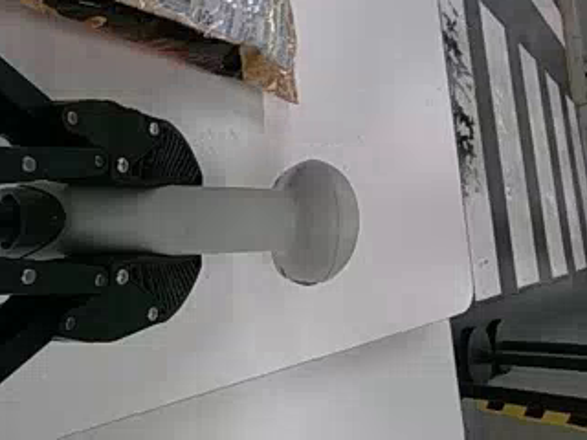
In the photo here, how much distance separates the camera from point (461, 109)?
8.096 ft

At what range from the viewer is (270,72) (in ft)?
0.928

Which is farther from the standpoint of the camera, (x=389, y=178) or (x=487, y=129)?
(x=487, y=129)

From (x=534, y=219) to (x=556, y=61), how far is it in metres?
2.871

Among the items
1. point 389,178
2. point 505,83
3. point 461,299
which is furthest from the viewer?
point 505,83

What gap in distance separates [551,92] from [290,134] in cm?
514.0

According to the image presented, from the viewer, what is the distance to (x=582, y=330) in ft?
12.619

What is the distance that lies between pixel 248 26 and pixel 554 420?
2.236m

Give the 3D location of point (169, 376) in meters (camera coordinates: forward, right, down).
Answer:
(0.244, -0.073, 0.094)

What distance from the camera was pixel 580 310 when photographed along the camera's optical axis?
154.45 inches

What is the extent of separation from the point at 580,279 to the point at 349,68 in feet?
16.057

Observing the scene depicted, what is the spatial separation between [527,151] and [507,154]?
0.552m

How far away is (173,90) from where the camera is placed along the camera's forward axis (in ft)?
0.876

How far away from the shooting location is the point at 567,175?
428.1 cm

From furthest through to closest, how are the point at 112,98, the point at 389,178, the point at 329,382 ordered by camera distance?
the point at 389,178
the point at 329,382
the point at 112,98

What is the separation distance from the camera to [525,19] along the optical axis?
13.017 ft

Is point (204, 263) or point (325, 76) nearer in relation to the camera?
point (204, 263)

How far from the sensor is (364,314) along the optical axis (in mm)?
372

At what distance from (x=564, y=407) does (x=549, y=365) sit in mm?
796

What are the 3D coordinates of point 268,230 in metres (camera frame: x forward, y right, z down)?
(0.227, -0.013, 0.006)

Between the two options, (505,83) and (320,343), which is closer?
(320,343)

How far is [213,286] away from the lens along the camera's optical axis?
0.270 m

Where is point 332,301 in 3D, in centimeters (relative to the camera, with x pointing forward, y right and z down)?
(34.5, 3.5, 7.1)
